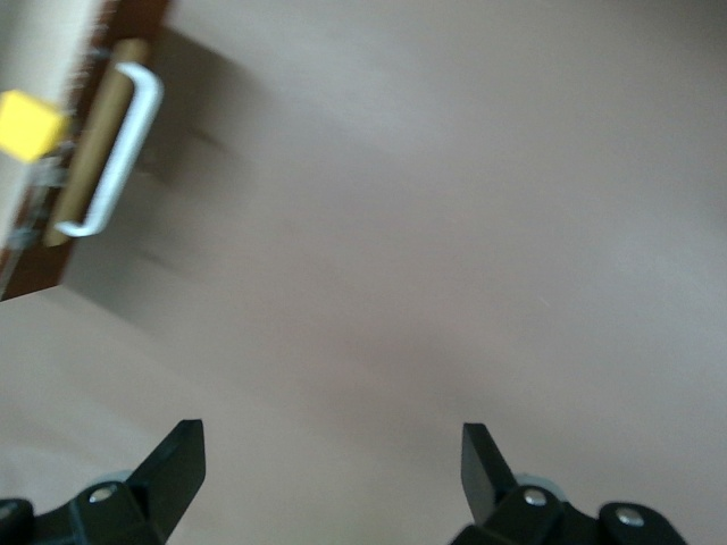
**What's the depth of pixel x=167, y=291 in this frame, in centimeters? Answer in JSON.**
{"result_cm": 58}

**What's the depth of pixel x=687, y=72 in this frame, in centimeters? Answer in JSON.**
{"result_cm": 48}

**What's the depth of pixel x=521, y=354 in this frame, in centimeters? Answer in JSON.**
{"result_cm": 55}

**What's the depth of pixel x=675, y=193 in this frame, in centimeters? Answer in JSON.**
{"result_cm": 50}

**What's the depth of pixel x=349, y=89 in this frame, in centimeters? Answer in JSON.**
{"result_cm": 52}

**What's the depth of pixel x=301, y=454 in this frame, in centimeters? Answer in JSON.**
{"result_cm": 60}

